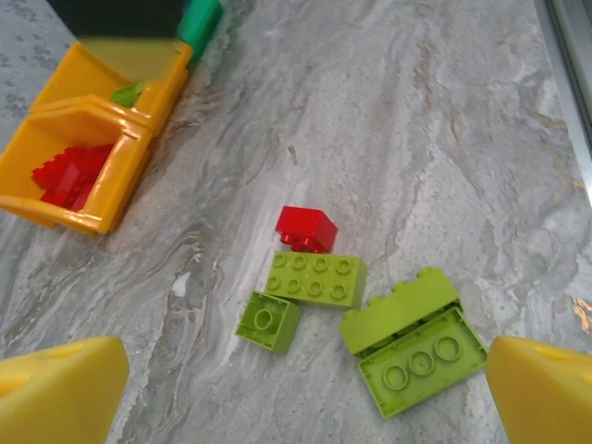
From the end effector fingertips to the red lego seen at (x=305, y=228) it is 15 centimeters.
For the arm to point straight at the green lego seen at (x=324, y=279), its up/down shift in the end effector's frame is 6 centimeters down.
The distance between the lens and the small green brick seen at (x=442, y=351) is 19 centimeters.
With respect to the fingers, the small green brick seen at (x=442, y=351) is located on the right.
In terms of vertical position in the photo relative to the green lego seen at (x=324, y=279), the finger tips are further down.
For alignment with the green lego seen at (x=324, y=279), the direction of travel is right.
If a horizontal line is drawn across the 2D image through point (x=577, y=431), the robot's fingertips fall above it.
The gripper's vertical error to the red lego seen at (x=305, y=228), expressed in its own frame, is 4 centimeters down.
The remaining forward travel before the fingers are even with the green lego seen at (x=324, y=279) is 12 centimeters.
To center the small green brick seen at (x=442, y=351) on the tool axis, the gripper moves 7 centimeters to the right and 7 centimeters down.
